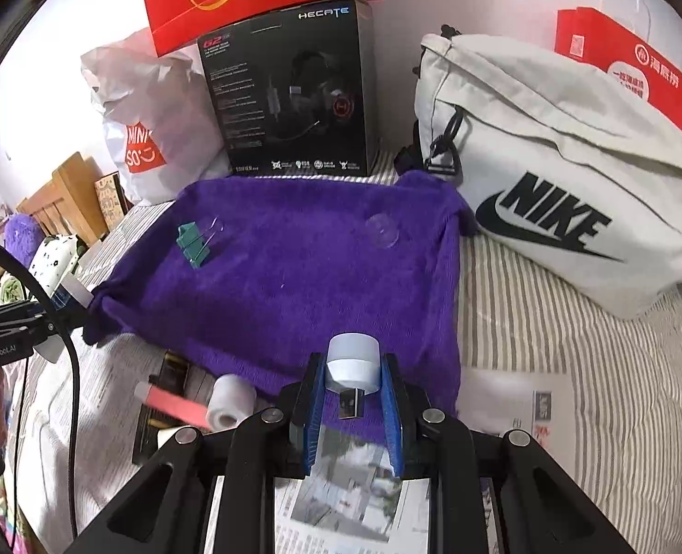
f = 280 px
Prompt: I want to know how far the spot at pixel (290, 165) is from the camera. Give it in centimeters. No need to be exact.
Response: Maybe 37 centimeters.

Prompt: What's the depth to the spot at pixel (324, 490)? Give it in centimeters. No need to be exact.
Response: The camera is 14 centimeters from the spot at pixel (324, 490).

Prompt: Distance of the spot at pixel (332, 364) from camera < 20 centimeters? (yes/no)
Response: Yes

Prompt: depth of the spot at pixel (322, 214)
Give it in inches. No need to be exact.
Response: 12 inches from the camera.

